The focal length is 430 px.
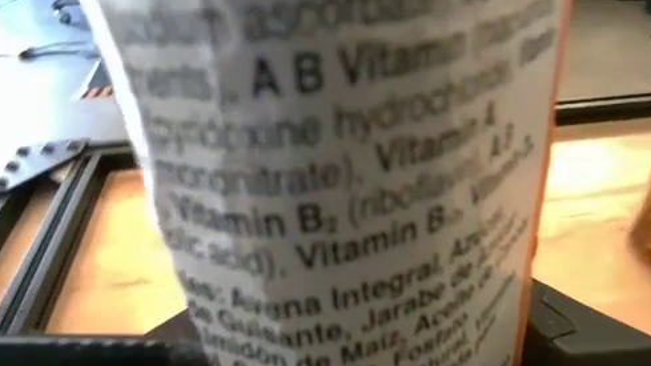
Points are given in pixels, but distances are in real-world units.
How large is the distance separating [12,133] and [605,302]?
236.8 centimetres

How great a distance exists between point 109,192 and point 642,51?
3.076 meters

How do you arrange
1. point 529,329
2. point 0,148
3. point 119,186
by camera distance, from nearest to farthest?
point 529,329, point 119,186, point 0,148

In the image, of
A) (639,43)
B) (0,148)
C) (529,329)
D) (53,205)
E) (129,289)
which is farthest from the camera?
(639,43)

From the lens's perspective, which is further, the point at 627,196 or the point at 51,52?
the point at 51,52

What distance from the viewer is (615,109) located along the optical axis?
0.414 m

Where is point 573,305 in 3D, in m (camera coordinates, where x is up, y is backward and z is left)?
(-0.019, -0.067, -0.039)

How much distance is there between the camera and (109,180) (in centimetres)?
37.3

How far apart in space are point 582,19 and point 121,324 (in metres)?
3.445

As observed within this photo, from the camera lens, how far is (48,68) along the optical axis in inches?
98.79

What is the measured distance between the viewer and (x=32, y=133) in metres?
1.978

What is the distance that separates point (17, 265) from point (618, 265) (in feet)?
1.345

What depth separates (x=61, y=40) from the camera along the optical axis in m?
2.838

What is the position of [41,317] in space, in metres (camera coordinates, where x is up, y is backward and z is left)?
(-0.083, -0.269, 0.174)

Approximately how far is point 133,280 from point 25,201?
13.2 centimetres

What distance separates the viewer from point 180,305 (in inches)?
10.86

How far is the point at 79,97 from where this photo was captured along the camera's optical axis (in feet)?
7.302

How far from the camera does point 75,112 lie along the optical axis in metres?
2.115

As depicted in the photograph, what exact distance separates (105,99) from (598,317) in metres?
2.470

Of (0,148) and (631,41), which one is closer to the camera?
(0,148)

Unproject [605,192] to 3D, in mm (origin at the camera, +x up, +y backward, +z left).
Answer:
(-8, -341, -227)

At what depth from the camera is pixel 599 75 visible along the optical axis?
89.19 inches

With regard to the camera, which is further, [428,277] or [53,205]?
[53,205]
